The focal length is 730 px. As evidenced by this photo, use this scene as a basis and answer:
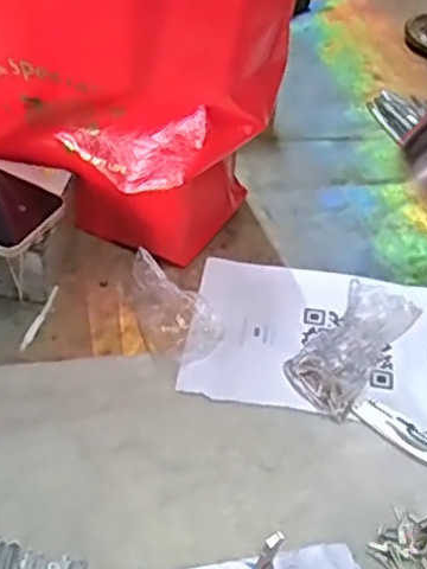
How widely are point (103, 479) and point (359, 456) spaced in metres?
0.171

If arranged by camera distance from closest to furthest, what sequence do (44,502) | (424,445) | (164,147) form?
(44,502)
(424,445)
(164,147)

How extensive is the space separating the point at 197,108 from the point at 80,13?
11.9cm

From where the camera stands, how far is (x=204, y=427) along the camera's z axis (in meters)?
0.504

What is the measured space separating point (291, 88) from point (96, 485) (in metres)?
0.547

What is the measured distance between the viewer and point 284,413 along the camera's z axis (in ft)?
1.700

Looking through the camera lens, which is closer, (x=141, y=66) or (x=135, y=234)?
(x=141, y=66)

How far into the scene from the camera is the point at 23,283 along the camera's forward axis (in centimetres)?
56.0

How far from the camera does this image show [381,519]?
466mm

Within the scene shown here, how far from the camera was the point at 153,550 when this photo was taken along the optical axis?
0.432 metres

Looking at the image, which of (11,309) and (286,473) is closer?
(286,473)

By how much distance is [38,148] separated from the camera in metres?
0.591

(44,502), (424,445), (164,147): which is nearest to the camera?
(44,502)

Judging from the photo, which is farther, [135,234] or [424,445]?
[135,234]

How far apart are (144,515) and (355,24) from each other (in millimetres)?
736

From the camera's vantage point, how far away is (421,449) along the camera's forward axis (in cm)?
50.5

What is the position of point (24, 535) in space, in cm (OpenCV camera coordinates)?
(-11.4, 15.1, 43.3)

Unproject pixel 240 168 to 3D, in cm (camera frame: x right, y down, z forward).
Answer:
(2.5, -11.4, 72.6)

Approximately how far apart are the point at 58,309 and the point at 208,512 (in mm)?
205

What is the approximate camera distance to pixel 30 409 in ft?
1.644

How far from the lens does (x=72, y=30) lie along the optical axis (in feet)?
1.537

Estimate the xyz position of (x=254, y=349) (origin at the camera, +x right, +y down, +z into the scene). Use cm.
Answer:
(3.0, 4.9, 55.8)

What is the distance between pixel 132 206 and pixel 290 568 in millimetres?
310
